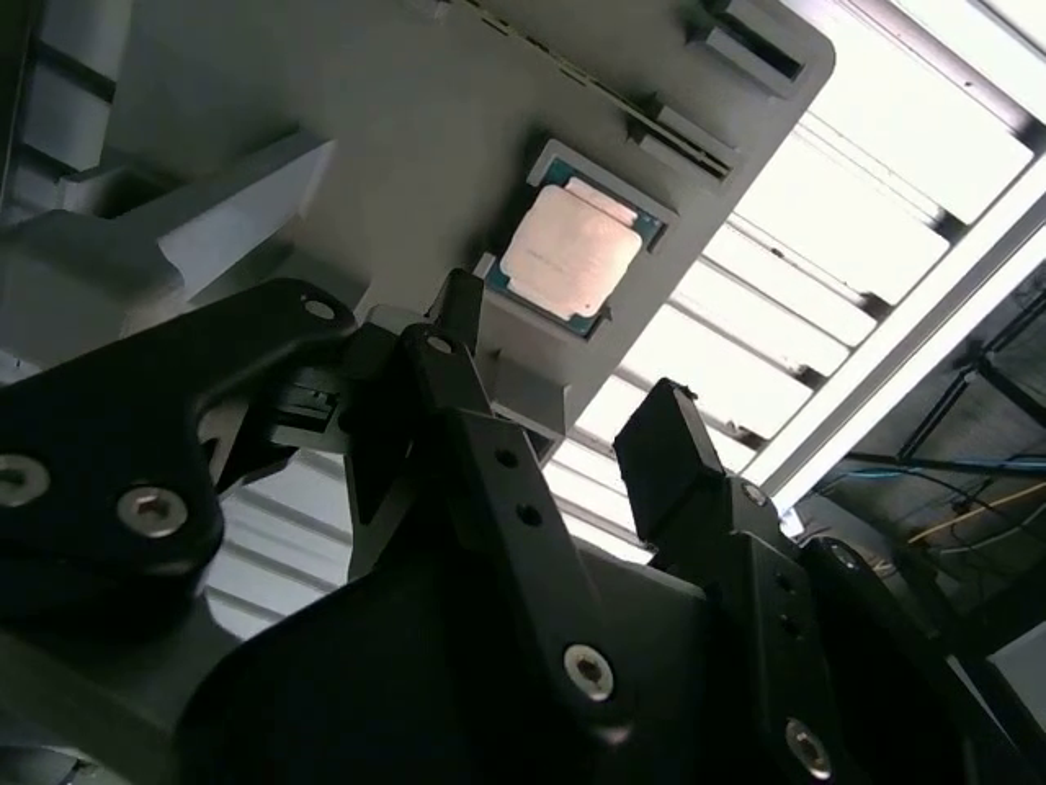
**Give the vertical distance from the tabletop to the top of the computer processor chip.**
roughly 2.0 cm

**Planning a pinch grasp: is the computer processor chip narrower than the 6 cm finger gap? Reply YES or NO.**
YES

